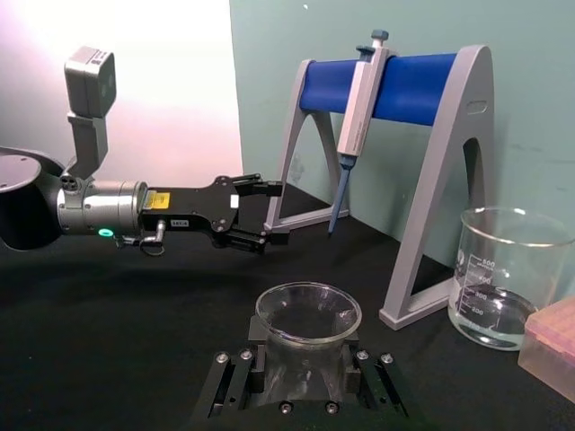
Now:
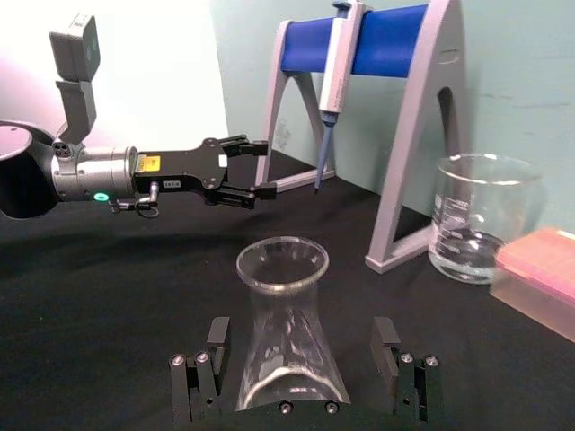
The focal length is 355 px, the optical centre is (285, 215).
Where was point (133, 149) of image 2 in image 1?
[143, 184]
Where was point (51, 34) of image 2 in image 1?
[66, 70]
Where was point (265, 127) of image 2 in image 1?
[280, 163]
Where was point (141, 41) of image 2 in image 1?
[163, 71]
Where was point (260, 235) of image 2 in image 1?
[269, 278]
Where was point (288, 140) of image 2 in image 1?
[303, 175]
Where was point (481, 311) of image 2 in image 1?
[508, 384]
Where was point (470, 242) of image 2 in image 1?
[494, 302]
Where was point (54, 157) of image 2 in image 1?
[60, 190]
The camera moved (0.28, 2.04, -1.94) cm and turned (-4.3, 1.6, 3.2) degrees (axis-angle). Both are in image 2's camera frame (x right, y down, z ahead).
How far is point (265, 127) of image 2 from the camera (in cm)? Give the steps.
Same point in image 1: (280, 163)
Lens distortion: small
With the camera's turn undone = (280, 163) rotated by (4.3, -1.6, -3.2) degrees = (266, 136)
Shift in y = 136 - 127 = 9 px, too small to triangulate
Depth by eye ≈ 58.0 cm
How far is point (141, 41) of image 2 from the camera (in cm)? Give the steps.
Same point in image 1: (163, 71)
Lens distortion: small
With the camera's turn undone = (163, 71) rotated by (4.3, -1.6, -3.2) degrees = (138, 45)
Shift in y = 45 - 41 = 4 px, too small to triangulate
Depth by eye ≈ 91.8 cm
